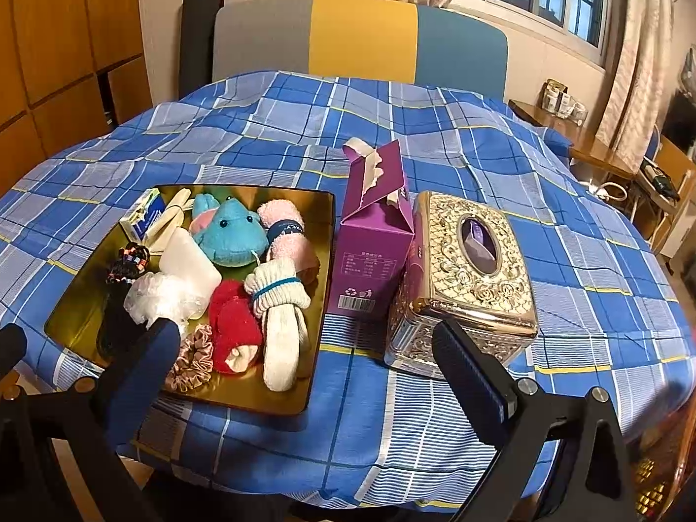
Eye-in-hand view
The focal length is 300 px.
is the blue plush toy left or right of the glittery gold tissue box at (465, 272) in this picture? left
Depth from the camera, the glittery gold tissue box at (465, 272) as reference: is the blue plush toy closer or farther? farther
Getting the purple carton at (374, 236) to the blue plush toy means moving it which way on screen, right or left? left
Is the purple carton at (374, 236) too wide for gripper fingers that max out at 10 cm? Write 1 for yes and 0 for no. 0
